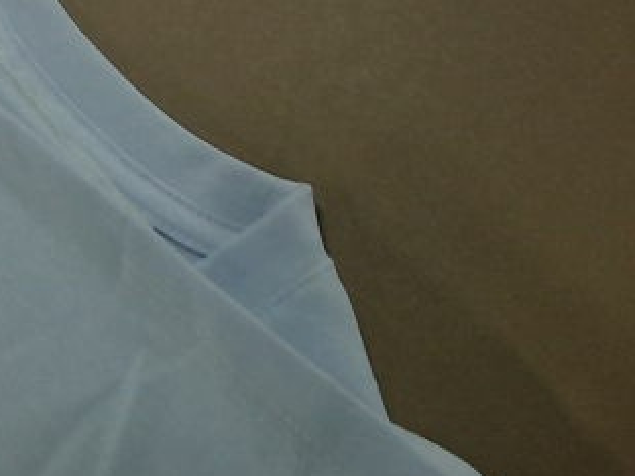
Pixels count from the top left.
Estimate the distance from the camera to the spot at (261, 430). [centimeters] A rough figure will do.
21 centimetres.
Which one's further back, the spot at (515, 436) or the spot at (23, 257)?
The spot at (23, 257).
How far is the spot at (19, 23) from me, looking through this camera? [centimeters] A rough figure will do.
26 centimetres.
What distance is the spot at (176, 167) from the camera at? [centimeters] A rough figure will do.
23 centimetres.
